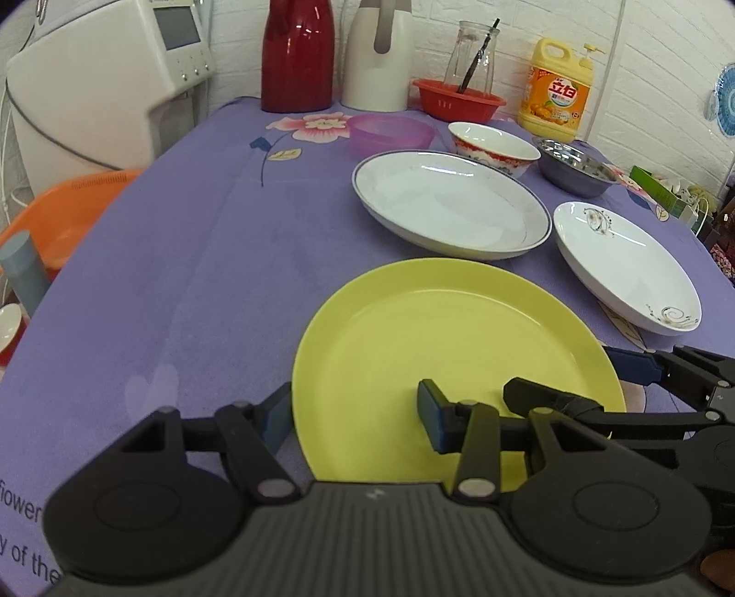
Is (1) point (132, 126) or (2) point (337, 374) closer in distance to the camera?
(2) point (337, 374)

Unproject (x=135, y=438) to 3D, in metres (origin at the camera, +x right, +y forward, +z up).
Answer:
(-0.065, 0.069, -0.035)

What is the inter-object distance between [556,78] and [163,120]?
0.797 m

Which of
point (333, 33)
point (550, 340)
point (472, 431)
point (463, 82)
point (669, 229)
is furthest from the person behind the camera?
point (463, 82)

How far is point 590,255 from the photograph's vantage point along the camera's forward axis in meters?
0.285

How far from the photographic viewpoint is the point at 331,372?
16.2 centimetres

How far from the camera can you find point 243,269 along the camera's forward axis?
0.219m

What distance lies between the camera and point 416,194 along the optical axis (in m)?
0.306

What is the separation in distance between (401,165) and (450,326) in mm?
200

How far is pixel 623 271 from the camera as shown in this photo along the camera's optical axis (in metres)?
0.283

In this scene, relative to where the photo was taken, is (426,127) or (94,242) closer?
(94,242)

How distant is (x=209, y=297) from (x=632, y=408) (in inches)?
11.10

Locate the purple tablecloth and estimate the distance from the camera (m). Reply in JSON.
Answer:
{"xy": [183, 256], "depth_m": 0.221}

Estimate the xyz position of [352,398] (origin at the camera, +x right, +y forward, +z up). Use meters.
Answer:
(-0.013, 0.155, -0.043)

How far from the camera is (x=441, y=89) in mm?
506

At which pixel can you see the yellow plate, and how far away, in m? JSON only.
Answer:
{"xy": [454, 353], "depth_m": 0.181}

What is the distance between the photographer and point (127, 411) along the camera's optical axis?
0.136 metres

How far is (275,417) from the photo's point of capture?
0.114 meters

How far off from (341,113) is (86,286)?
1.562ft
